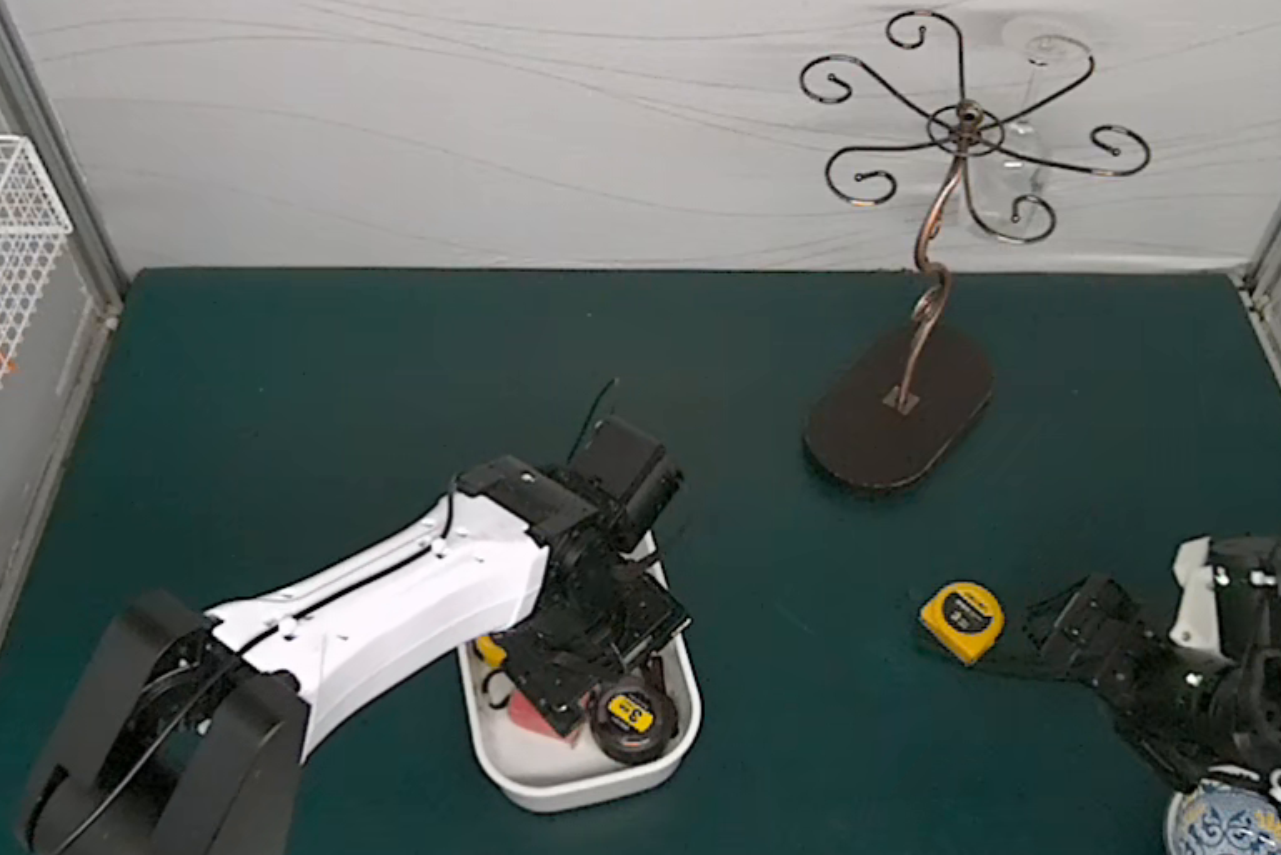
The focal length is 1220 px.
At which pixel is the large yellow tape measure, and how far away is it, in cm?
(961, 615), 96.9 cm
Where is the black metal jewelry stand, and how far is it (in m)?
(900, 415), 1.110 m
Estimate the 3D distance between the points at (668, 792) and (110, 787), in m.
0.48
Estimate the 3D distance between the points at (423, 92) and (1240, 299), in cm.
83.5
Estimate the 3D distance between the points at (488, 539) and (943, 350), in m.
0.57
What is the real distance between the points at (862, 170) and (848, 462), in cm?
32.0
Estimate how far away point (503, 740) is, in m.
0.91
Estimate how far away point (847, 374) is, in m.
1.13
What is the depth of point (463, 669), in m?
0.88
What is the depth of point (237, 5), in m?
1.03
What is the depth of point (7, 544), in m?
1.08
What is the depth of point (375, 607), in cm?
55.4
